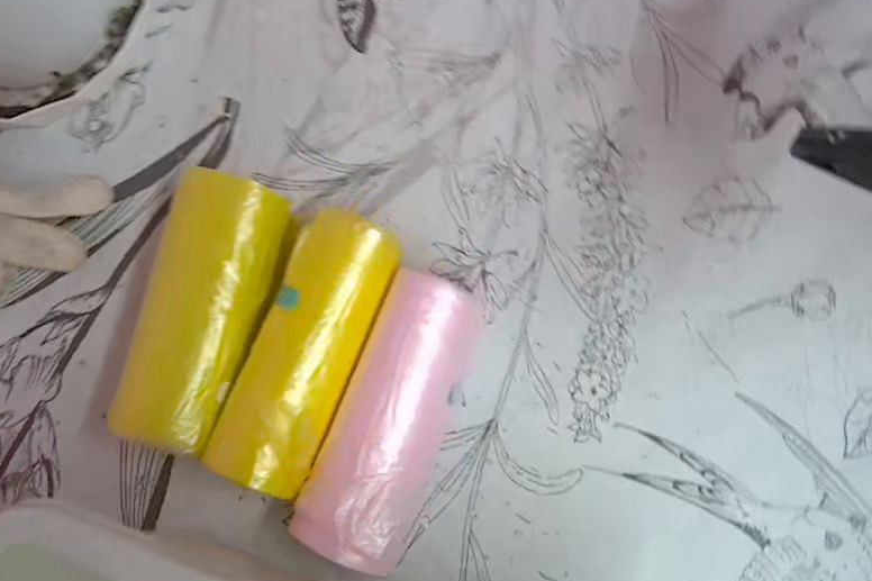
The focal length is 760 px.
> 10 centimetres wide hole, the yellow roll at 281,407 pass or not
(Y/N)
Y
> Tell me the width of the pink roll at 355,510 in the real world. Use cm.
5.0 centimetres
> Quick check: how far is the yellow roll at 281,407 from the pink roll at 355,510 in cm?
5.7 centimetres
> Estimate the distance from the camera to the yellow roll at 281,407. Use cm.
35.5 centimetres
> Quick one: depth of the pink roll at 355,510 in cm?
34.4 centimetres
